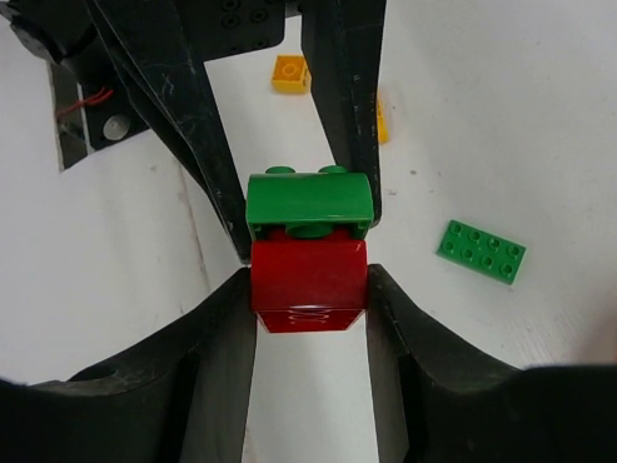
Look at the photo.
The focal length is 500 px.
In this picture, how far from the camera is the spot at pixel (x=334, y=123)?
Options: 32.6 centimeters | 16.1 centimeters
16.1 centimeters
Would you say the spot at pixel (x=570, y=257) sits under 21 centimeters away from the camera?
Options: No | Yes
No
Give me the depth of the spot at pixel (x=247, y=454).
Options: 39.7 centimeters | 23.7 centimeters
39.7 centimeters
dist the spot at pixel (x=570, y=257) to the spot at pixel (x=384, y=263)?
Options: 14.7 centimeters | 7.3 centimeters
14.7 centimeters
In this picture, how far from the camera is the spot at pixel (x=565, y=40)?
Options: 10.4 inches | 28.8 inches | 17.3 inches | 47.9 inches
17.3 inches
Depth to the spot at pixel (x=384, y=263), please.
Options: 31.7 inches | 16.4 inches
16.4 inches
